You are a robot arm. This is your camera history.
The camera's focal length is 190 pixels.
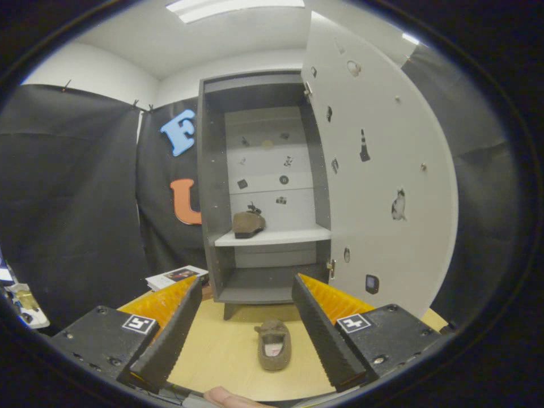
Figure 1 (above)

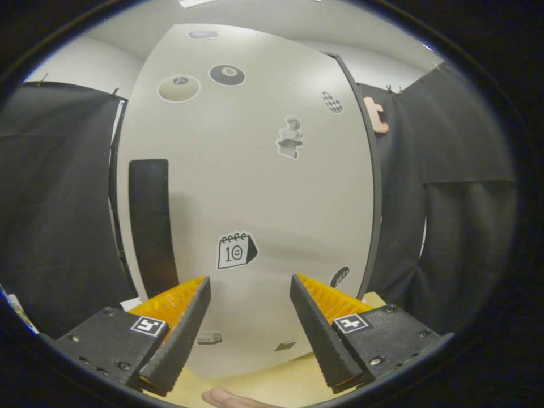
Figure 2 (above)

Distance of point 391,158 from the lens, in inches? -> 31.6 in
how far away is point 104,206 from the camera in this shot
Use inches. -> 29.7 in
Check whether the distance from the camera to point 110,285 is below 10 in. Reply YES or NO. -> NO
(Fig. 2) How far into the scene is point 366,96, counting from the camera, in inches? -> 31.2 in
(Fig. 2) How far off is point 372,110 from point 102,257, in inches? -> 71.4 in
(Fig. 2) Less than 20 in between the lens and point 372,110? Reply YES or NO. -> NO
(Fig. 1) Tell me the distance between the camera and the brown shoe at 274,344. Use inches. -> 13.0 in
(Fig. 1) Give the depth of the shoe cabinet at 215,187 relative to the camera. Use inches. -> 22.8 in
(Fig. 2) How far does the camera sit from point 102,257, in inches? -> 27.1 in
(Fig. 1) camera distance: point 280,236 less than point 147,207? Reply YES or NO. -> YES
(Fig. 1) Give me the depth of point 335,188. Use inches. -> 17.3 in
